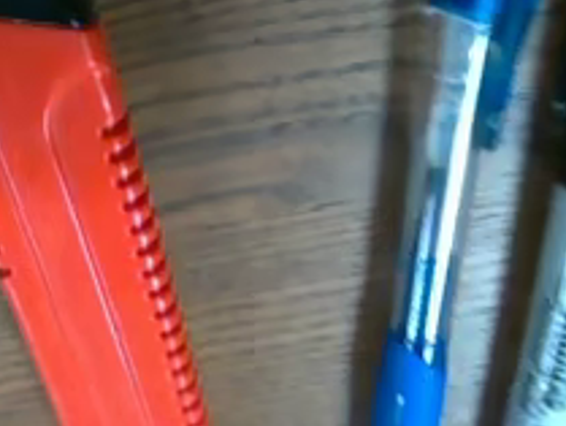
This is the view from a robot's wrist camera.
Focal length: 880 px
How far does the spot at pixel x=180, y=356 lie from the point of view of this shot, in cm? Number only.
14.4
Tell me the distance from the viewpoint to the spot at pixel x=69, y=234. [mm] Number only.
128
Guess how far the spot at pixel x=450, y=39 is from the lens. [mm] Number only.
127
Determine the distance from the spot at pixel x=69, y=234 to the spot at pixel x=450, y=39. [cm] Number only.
6.2
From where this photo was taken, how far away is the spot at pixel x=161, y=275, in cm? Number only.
13.7
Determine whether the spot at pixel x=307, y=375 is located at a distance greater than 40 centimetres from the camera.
No
